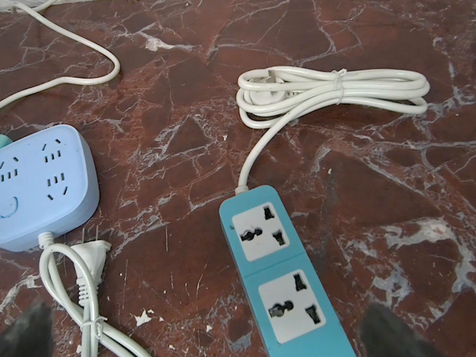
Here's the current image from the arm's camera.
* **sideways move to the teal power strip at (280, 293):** 5.4 centimeters to the right
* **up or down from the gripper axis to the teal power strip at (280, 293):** down
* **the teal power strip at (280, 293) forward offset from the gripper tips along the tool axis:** 8.3 centimeters
